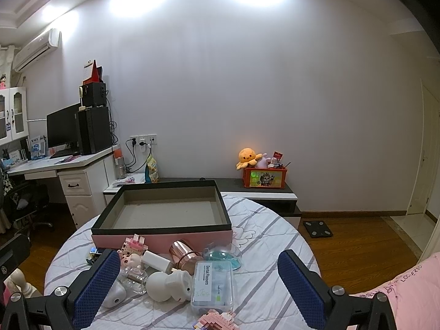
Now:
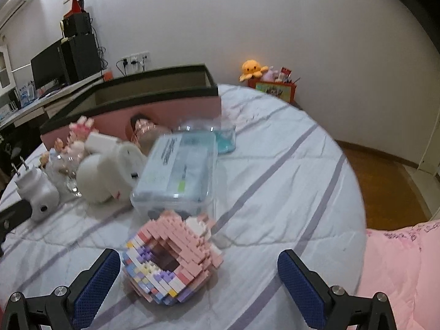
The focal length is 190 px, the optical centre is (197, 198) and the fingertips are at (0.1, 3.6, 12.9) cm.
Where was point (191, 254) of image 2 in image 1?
[226, 328]
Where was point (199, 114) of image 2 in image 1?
[218, 242]
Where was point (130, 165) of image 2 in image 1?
[187, 284]
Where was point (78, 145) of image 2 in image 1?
[135, 257]
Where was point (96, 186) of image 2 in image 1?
[163, 294]
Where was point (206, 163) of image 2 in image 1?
[228, 282]
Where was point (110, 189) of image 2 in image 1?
[174, 297]
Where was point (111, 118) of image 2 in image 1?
[158, 239]
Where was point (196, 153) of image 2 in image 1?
[223, 277]
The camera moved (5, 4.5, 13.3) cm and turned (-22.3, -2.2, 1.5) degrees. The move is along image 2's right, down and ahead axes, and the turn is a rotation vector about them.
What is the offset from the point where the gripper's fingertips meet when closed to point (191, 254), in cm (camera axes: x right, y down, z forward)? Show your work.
Match in image 1: (226, 328)
Lens distortion: too large to triangulate
Depth by eye ≈ 10.0 cm
Right of the camera = (x - centre x) × depth / focal length = (191 - 197) × 10.0 / 190 = -0.3 cm
Down from the camera = (y - centre y) × depth / focal length = (254 - 198) × 10.0 / 190 = 2.9 cm
From the fingertips = (right, down, depth) - fingertips = (-0.3, 2.9, 10.0) - (0.1, 3.6, 12.9) = (-0.4, -0.7, -2.9) cm
Is that point where the fingertips would close? maybe
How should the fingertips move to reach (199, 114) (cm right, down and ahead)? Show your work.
Match in image 1: (218, 242)
Lens distortion: too large to triangulate
Depth by eye ≈ 21.7 cm
Right of the camera ≈ 0.1 cm
Down from the camera ≈ -10.3 cm
From the fingertips = (right, down, depth) - fingertips = (0.1, -10.3, 21.7) - (0.1, 3.6, 12.9) = (0.0, -13.9, 8.8) cm
Is that point where the fingertips would close? no
